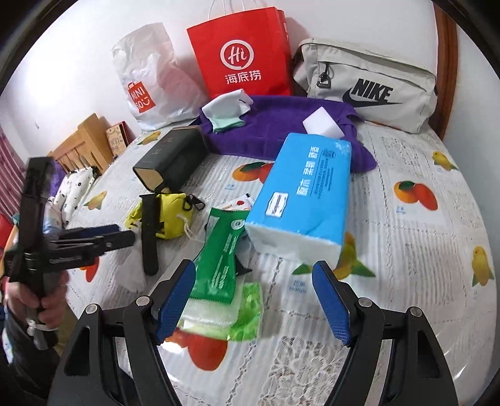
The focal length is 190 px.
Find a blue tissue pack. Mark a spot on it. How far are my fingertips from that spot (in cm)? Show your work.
Where the fingertips would meet: at (255, 265), depth ≈ 12.9 cm
Blue tissue pack: at (296, 220), depth ≈ 15.8 cm
Ahead = object depth − fingertip depth = 15.8 − 12.9 = 2.9 cm
Right of the fingertips ≈ 3.4 cm
Down from the fingertips ≈ -2.9 cm
Total distance = √(ahead² + right² + down²) = √(2.9² + 3.4² + (-2.9)²) = 5.3 cm
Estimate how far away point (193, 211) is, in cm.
26.6
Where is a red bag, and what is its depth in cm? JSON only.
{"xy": [242, 50], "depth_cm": 33.7}
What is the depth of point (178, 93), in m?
0.419
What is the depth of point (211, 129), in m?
0.394
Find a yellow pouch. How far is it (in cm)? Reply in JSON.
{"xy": [174, 210], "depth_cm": 23.6}
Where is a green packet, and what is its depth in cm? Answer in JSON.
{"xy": [216, 264], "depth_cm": 17.5}
